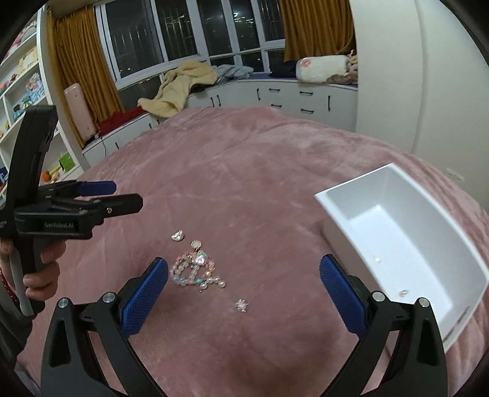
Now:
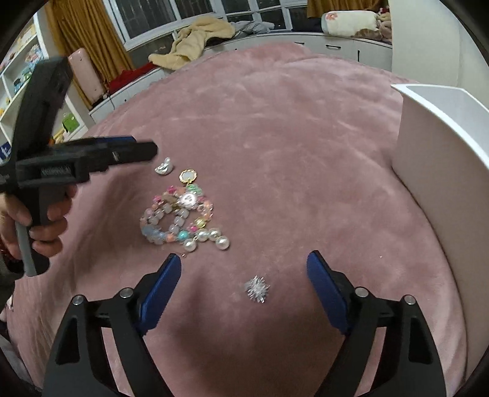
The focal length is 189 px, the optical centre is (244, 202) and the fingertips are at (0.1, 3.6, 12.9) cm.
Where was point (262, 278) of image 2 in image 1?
[244, 300]
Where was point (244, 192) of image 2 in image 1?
[231, 255]
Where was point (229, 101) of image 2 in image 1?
[217, 183]
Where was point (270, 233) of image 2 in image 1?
[245, 278]
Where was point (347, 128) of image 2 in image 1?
[296, 207]
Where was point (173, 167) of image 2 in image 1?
[184, 236]
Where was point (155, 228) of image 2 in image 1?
[180, 277]
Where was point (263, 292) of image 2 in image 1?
[244, 306]
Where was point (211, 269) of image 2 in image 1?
[215, 297]
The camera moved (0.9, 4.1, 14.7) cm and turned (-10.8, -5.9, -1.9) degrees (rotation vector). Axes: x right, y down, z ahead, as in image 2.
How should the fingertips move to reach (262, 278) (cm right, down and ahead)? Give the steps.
Match in image 1: (244, 300)
Lens distortion: too large to triangulate
Depth ≈ 13.1 cm
Right of the camera ≈ 1.4 cm
Down from the camera ≈ 5.6 cm
Offset = (right, down, depth) - fingertips = (1.4, 5.6, 13.1) - (0.1, 3.6, 12.9) = (1.3, 2.0, 0.2) cm
Between the fingers? no
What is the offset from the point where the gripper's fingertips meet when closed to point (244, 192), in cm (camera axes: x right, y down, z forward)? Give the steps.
Match in image 1: (231, 255)
Lens distortion: too large to triangulate
Depth ≈ 17.9 cm
Right of the camera = (x - centre x) * depth / focal length = (244 - 244) * 17.9 / 189 = 0.0 cm
Down from the camera = (y - centre y) * depth / focal length = (192 - 202) * 17.9 / 189 = -0.9 cm
Offset = (right, down, depth) - fingertips = (0.0, -0.9, 17.9) - (0.1, 3.6, 12.9) = (-0.1, -4.5, 5.0) cm
Between the fingers? no
